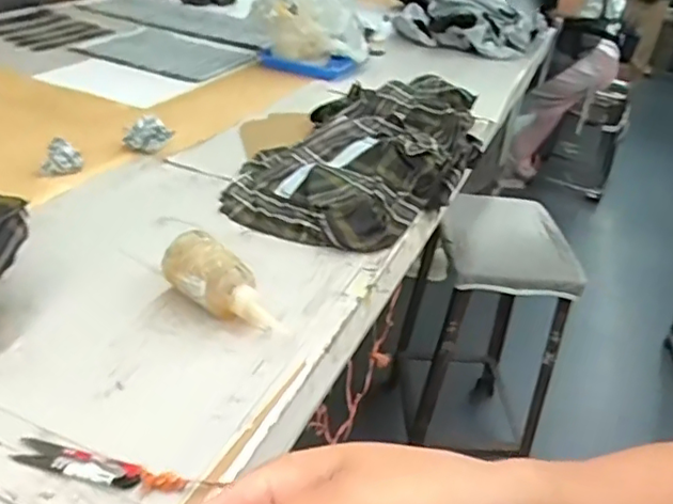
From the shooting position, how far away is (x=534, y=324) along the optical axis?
1.168 meters

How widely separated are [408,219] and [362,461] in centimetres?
65.3

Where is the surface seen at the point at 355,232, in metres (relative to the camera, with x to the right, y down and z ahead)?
(0.023, -0.024, 0.792)

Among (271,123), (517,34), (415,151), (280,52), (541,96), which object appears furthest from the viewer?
(541,96)

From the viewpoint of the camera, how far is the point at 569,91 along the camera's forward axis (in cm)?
221.3

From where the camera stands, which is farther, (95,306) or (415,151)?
(415,151)

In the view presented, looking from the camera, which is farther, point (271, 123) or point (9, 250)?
point (271, 123)

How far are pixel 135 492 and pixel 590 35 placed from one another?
1.903 m

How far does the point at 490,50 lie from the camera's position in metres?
1.549

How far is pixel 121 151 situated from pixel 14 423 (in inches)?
21.86

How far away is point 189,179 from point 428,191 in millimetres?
347

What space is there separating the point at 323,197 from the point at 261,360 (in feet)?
0.937

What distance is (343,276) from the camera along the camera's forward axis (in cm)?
72.9

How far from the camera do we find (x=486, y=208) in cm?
129.9

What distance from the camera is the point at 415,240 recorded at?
854 mm

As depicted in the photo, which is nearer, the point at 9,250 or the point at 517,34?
the point at 9,250

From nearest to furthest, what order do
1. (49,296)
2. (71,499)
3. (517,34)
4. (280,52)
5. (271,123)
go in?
(71,499)
(49,296)
(271,123)
(280,52)
(517,34)

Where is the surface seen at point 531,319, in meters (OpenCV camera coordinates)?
(0.353, 0.123, 1.160)

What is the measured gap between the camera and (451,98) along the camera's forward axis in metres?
0.994

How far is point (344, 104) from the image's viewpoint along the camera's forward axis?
1.141 meters

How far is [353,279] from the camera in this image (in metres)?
0.726

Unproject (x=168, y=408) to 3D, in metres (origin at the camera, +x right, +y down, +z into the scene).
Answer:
(-0.146, 0.136, 0.556)

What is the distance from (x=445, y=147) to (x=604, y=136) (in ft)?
5.286
